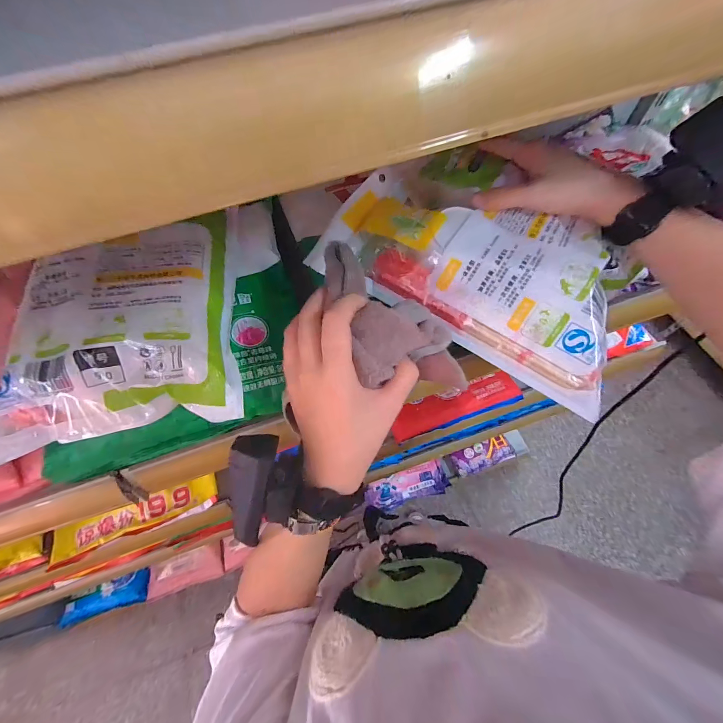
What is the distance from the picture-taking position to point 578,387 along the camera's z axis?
0.269 metres

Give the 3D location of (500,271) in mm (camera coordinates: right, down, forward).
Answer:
(117, -76, 269)

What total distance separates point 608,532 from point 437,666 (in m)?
1.521

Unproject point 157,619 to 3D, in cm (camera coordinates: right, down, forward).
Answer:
(-74.2, 93.8, 116.1)

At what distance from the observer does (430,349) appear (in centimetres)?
24.4

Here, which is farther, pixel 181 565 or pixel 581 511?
pixel 581 511

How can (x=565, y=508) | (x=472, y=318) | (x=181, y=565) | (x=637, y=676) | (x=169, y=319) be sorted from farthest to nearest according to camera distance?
1. (x=565, y=508)
2. (x=181, y=565)
3. (x=472, y=318)
4. (x=169, y=319)
5. (x=637, y=676)

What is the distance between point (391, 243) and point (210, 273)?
0.535 feet

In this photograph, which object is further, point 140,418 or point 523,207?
point 523,207

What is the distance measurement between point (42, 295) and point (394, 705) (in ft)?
1.267

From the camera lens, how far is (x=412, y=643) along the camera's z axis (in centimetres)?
21.8

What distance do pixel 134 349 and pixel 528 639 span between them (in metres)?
0.340

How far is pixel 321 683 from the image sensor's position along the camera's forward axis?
0.681ft

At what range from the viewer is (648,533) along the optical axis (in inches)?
50.00

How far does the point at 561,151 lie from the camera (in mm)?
288

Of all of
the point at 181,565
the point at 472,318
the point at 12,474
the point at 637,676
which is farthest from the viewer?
the point at 181,565

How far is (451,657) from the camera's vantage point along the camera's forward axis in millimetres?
205

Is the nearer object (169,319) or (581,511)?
(169,319)

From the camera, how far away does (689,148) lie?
0.722ft

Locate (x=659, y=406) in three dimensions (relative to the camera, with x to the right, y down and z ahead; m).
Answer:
(1.376, 0.210, 1.476)

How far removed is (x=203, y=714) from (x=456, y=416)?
0.490m

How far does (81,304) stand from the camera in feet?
0.827

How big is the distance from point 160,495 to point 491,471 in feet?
4.235
